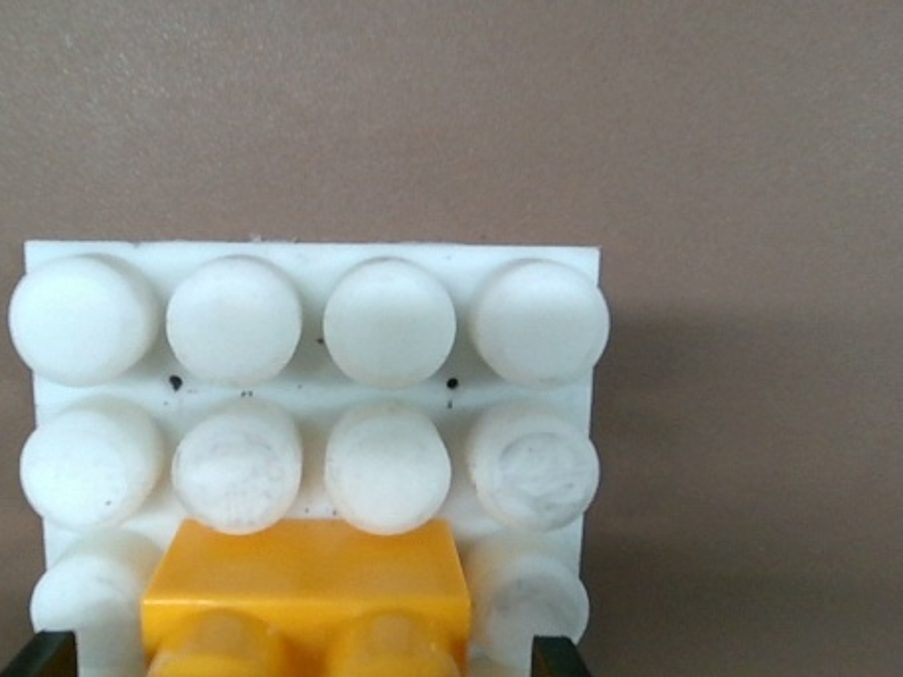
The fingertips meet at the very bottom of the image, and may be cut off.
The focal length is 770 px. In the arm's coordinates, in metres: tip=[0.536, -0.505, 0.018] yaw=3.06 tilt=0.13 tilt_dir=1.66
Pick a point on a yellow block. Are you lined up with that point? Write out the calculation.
Yellow block: at (309, 601)
Where the gripper would land: (307, 651)
Offset right in the picture ~ 0.001 m
Offset up in the picture ~ 0.021 m
Picture right, in the arm's axes = (cos(yaw), sin(yaw)) = (cos(3.06), sin(3.06)) = (-0.997, 0.082)
Picture up, in the arm's axes = (-sin(yaw), cos(yaw)) = (-0.082, -0.997)
Move = offset right * picture right + offset up * picture up = 0.001 * (-0.997, 0.082) + 0.021 * (-0.082, -0.997) = (-0.003, -0.021) m
Target = tip + move = (0.536, -0.505) + (-0.003, -0.021) = (0.533, -0.526) m
Distance to move = sqrt((-0.003)**2 + (-0.021)**2) = 0.021 m
Lined up (within 0.02 m)? 0.021 >= 0.02, so no
